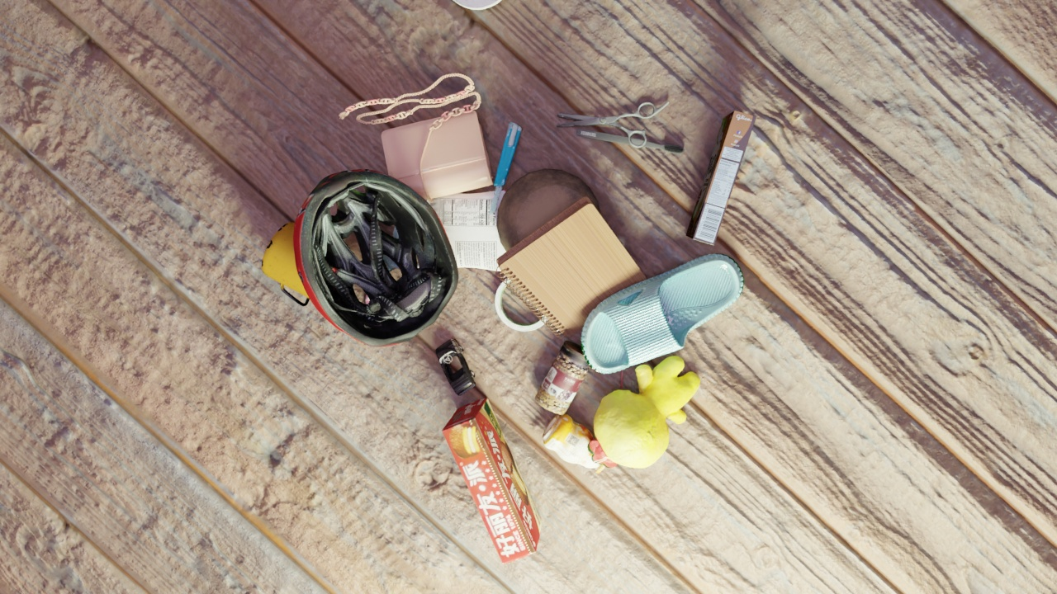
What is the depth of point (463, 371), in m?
1.20
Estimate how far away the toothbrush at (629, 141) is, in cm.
116.1
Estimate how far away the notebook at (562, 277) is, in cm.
112.6
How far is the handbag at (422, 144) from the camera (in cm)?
110.7
